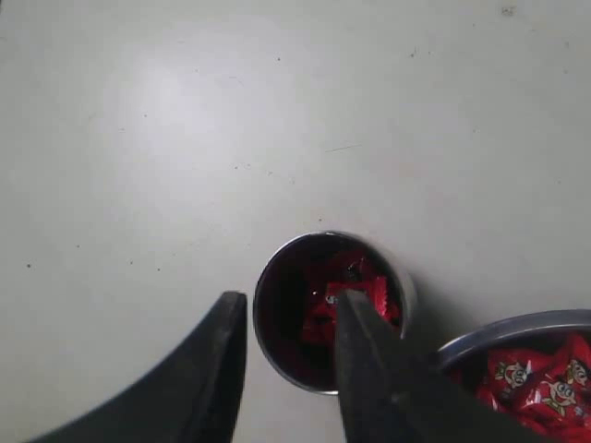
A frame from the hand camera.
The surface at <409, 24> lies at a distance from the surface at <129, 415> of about 279 millimeters.
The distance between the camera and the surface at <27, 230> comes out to 333 millimeters.
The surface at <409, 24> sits 286 millimeters from the camera.
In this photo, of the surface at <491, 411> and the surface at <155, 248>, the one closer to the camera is the surface at <491, 411>.
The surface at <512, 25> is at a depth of 269 millimeters.
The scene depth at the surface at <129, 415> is 65 millimeters.
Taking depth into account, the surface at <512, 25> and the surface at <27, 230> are 350 millimeters apart.
